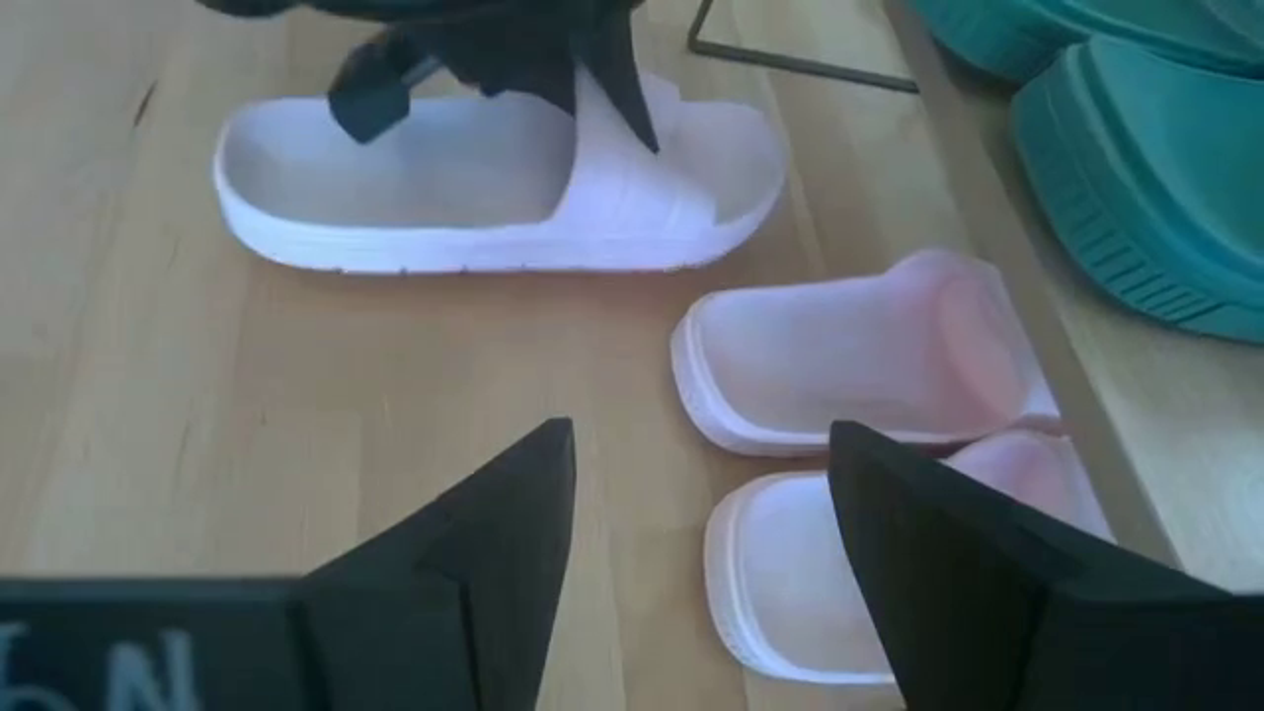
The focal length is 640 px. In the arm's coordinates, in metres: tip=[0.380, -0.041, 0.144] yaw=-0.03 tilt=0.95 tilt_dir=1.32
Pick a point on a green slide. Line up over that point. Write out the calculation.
Green slide: pixel (1138, 127)
Spot straight below the gripper: (537, 620)
Offset right in the picture ≈ 0.102 m
Offset up in the picture ≈ 0.083 m
Picture right, in the arm's axes = (cos(yaw), sin(yaw)) = (cos(-0.03), sin(-0.03)) = (1.000, -0.030)
Picture up, in the arm's axes = (-sin(yaw), cos(yaw)) = (0.030, 1.000)
Move = offset right × picture right + offset up × picture up = 0.102 × (1.000, -0.030) + 0.083 × (0.030, 1.000) = (0.104, 0.080) m
Target = tip + move = (0.380, -0.041) + (0.104, 0.080) = (0.484, 0.039) m
Length of the move = √(0.104² + 0.080²) = 0.131 m
Lined up before the move (within 0.02 m)? 0.131 ≥ 0.02, so no
